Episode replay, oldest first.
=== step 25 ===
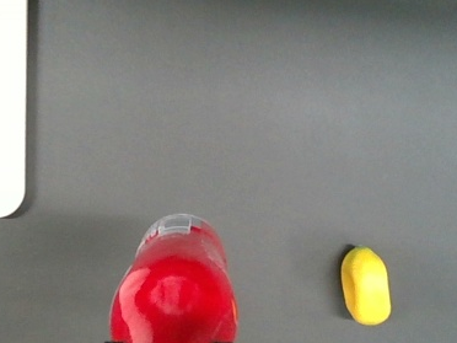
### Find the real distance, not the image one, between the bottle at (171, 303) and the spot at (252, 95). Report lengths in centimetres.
38.9

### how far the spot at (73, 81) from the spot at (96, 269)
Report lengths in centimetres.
21.0

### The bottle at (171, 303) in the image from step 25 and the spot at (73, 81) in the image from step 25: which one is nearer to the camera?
bottle at (171, 303) in the image from step 25

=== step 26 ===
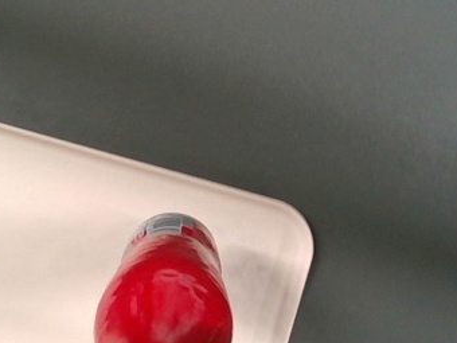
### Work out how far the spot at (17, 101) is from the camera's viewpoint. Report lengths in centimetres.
39.1

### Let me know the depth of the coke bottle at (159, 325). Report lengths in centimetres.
14.5

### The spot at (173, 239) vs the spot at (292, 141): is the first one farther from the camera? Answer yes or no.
no

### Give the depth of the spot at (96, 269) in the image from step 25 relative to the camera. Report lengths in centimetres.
52.5

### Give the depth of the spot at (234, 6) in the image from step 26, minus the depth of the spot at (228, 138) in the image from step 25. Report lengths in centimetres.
-11.6

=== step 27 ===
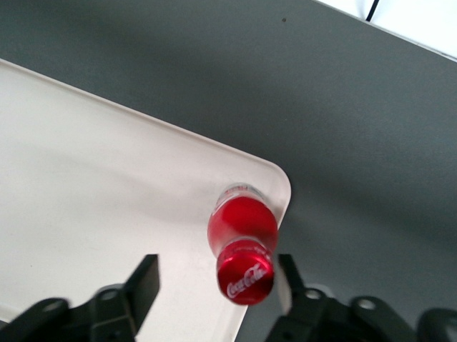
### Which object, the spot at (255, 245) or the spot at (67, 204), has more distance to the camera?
spot at (67, 204)

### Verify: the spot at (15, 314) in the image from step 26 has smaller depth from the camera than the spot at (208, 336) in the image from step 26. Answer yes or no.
no

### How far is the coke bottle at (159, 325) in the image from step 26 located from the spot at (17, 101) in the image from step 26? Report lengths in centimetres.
30.2

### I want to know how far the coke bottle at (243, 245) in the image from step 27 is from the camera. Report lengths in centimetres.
13.9

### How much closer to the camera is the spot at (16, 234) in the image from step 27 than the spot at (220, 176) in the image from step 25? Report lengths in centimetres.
21.1

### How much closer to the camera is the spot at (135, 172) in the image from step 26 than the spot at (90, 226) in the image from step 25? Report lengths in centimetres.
13.0

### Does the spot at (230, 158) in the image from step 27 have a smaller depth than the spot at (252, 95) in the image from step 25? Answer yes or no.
yes

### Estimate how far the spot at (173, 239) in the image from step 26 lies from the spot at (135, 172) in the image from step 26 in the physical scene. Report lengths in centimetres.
19.7

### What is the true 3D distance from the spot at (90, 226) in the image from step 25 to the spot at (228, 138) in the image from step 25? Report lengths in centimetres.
18.3

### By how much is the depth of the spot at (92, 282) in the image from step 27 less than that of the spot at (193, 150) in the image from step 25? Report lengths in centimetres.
20.3

